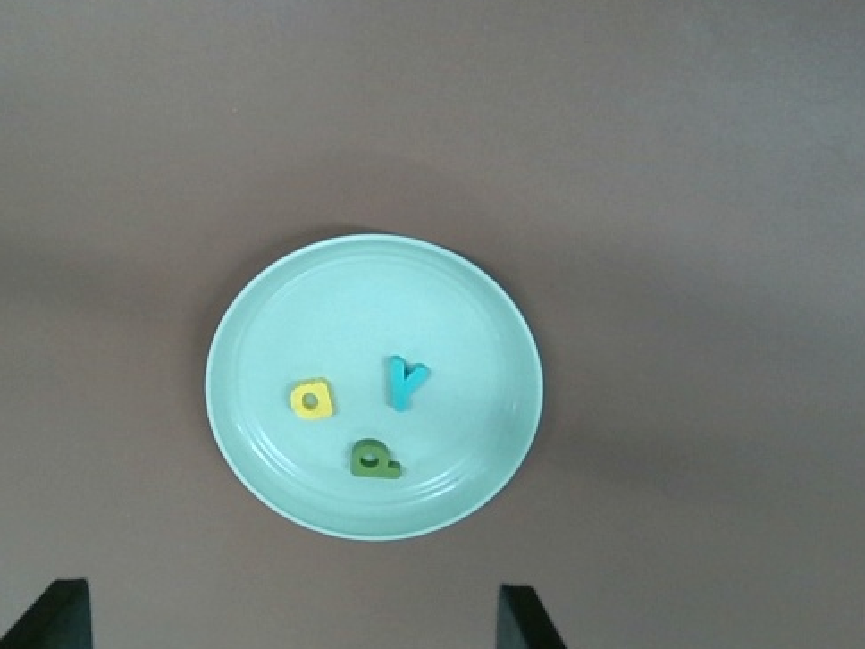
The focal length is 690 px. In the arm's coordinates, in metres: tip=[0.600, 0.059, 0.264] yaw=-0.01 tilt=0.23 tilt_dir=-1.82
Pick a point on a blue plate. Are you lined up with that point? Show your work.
Blue plate: at (347, 304)
Spot straight below the gripper: (347, 302)
Gap right in the image: about 0.000 m
Gap up in the image: about -0.002 m
Image right, in the arm's axes = (cos(yaw), sin(yaw)) = (cos(-0.01), sin(-0.01)) = (1.000, -0.010)
Image up, in the arm's axes = (-sin(yaw), cos(yaw)) = (0.010, 1.000)
Move = gap right * image right + gap up * image up = 0.000 * (1.000, -0.010) + (-0.002) * (0.010, 1.000) = (0.000, -0.002) m
Goal = tip + move = (0.600, 0.059) + (0.000, -0.002) = (0.600, 0.057) m
Distance to move = sqrt(0.000^2 + (-0.002)^2) = 0.002 m
Lined up (within 0.02 m)? 0.002 < 0.02, so yes
